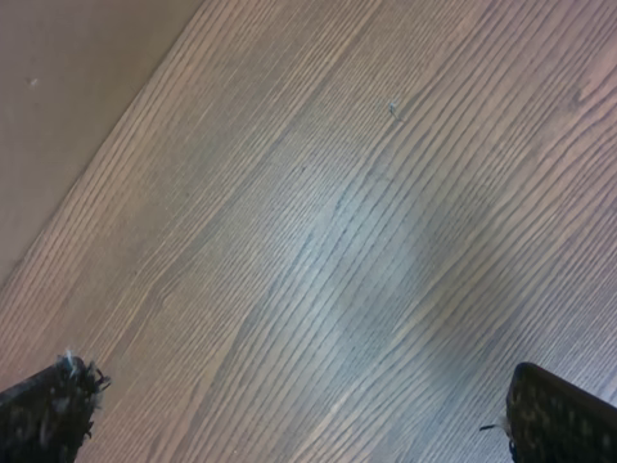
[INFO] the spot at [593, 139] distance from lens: 14.6 inches
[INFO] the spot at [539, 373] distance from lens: 3.3 inches
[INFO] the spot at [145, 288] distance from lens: 17.7 inches
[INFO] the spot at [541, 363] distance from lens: 14.4 inches
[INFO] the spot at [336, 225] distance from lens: 16.2 inches
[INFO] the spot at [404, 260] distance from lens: 15.6 inches
